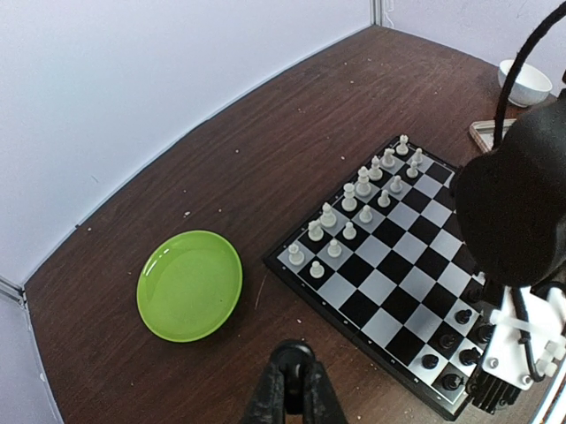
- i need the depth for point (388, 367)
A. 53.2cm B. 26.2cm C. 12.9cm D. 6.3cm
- B. 26.2cm
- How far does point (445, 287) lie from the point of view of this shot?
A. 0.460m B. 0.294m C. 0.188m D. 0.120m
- B. 0.294m
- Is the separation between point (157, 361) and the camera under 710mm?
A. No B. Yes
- B. Yes
